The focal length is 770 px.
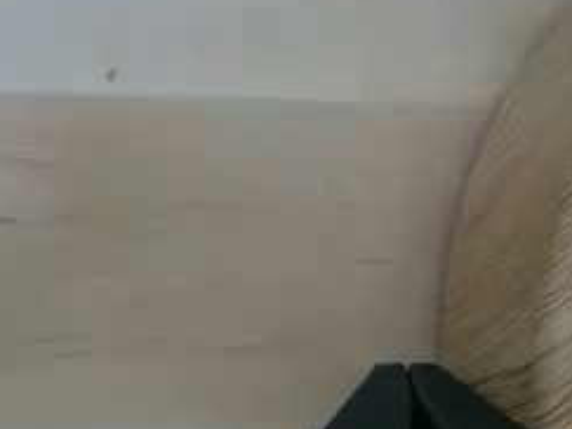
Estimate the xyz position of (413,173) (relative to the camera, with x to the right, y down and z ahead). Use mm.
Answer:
(17, -5, 101)

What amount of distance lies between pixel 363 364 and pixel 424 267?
1.5 cm

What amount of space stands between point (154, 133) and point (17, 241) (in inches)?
0.80

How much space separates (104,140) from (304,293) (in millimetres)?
31

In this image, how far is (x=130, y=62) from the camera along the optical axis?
94 mm

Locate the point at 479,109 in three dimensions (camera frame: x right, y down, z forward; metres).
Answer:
(0.026, -0.014, 0.102)

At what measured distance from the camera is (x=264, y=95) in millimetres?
97

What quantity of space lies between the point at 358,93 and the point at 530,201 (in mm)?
26

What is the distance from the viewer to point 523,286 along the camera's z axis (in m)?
0.09

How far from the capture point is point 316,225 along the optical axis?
98 mm

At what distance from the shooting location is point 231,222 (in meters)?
0.10

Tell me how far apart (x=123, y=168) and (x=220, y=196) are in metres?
0.01

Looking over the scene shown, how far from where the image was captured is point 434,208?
3.99 inches

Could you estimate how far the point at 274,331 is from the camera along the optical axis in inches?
3.83

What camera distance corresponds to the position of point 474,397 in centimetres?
8.8

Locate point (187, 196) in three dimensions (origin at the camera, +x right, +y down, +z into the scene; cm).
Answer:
(-1.2, -0.2, 9.5)

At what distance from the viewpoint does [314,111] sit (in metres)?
0.10
